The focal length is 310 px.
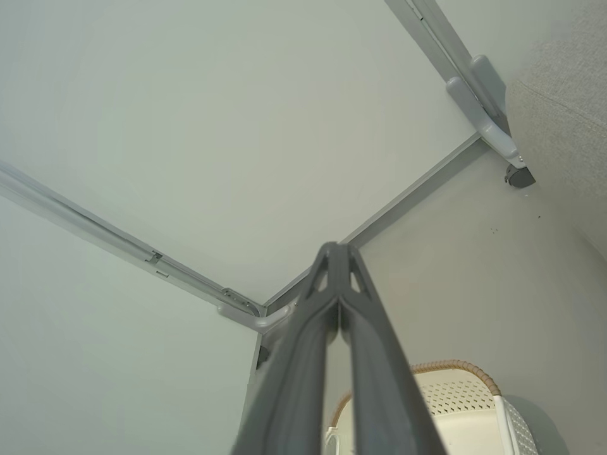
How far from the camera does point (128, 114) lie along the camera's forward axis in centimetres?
78.9

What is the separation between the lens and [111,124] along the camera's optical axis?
2.639 feet

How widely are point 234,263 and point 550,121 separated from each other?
94.8 cm

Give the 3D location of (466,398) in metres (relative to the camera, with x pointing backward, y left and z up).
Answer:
(-0.456, -0.253, -0.266)

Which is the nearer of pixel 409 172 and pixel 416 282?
pixel 416 282

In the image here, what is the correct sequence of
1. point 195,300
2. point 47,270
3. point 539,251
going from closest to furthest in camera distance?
1. point 539,251
2. point 47,270
3. point 195,300

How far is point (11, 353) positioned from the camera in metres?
0.63

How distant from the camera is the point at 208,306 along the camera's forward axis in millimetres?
1012

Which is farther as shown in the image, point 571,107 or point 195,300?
point 195,300

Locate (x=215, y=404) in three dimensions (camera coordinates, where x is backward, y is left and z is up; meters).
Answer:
(-0.834, 0.232, -0.472)

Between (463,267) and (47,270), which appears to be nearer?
(463,267)

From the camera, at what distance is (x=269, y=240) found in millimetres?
1011

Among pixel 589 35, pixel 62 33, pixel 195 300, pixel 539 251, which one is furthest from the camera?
pixel 195 300

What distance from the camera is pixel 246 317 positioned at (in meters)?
1.05

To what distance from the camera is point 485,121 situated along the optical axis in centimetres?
72.6

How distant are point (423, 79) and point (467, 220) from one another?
1.156ft

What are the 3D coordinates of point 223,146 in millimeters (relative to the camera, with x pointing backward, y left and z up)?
(-829, 209, 214)

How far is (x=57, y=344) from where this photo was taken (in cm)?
69.3

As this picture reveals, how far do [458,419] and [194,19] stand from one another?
0.92m

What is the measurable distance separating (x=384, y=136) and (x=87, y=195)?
865mm

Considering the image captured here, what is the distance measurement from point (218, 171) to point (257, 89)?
0.25m

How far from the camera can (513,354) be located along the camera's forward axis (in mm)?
489

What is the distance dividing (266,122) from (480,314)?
2.137 feet
